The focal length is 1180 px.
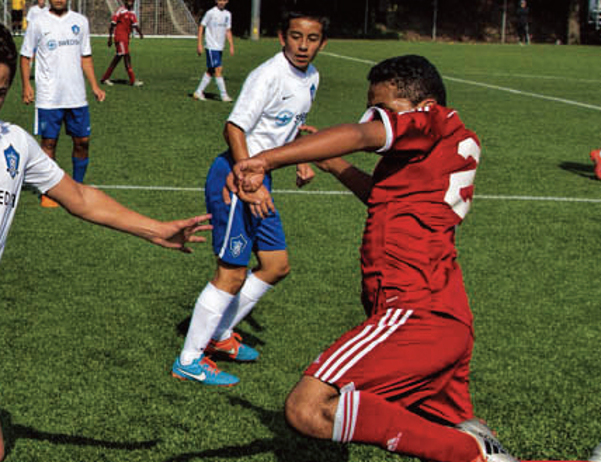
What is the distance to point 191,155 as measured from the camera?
17.0m

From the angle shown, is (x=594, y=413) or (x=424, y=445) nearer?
(x=424, y=445)

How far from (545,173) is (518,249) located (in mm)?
4937

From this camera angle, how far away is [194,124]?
20.6m

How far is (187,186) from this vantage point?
47.7 feet

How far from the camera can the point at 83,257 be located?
413 inches

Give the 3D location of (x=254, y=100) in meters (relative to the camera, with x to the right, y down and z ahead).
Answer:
(-0.28, -0.81, 7.45)

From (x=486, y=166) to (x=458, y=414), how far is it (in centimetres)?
1195

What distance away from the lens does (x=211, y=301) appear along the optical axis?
730cm

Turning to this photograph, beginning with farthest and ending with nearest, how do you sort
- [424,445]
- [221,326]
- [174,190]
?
[174,190]
[221,326]
[424,445]

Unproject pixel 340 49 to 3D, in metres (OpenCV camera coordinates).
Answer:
(1.47, -6.57, 43.66)

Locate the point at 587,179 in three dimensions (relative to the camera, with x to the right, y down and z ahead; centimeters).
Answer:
(383, -69, 1577)

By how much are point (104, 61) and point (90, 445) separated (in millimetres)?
30781

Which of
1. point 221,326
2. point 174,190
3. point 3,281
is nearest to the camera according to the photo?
point 221,326

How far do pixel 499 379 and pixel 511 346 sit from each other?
32.3 inches

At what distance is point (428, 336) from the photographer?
14.8ft

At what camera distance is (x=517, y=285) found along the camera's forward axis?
992cm

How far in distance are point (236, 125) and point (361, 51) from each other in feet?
119

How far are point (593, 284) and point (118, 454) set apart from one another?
17.7 feet

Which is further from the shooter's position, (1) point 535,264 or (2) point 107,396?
(1) point 535,264

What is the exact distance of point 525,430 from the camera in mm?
6419

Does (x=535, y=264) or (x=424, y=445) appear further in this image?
(x=535, y=264)

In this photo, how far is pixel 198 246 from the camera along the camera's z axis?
11199 mm
